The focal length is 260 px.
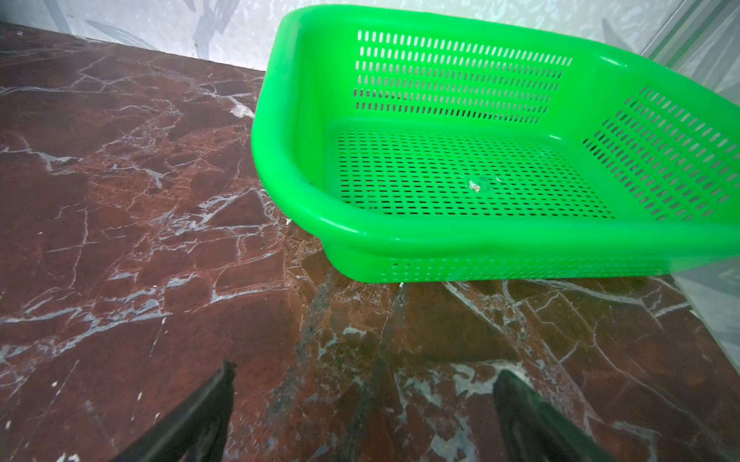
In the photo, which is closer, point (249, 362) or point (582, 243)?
point (582, 243)

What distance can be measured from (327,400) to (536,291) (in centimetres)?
17.4

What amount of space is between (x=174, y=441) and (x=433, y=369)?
0.14 meters

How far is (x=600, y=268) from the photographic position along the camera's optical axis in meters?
0.18

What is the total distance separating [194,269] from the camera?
18.0cm

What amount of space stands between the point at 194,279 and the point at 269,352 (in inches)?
2.83

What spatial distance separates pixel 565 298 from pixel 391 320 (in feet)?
0.47

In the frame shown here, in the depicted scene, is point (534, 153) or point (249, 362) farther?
point (534, 153)

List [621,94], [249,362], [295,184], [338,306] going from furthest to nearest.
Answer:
1. [621,94]
2. [338,306]
3. [249,362]
4. [295,184]

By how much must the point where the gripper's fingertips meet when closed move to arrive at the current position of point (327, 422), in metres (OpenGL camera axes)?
(-0.016, -0.044, -0.045)

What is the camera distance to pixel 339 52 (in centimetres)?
25.5

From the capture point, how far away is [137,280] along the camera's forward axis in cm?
17.0

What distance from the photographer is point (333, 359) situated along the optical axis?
0.16 m

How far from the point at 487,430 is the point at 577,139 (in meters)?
0.34

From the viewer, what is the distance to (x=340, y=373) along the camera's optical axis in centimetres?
15.3

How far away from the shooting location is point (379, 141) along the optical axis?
0.28 meters

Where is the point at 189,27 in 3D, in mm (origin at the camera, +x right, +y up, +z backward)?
(-243, 274, -371)

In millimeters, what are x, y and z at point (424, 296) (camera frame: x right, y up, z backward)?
(47, -44, -190)

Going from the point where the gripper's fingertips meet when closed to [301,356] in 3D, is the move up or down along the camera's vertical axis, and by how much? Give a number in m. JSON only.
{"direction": "down", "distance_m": 0.019}

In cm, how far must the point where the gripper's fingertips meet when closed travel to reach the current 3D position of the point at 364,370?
6.8

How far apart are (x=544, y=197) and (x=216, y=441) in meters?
0.31

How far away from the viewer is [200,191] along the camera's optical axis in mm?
221

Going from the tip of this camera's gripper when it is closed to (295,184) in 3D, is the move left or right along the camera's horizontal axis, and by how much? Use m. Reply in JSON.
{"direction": "left", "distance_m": 0.025}

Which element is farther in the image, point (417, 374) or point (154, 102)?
point (154, 102)

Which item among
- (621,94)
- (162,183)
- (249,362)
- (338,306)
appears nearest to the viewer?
(249,362)

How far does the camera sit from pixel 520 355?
0.17 meters

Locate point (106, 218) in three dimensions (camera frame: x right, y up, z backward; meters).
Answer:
(-0.189, 0.010, -0.194)
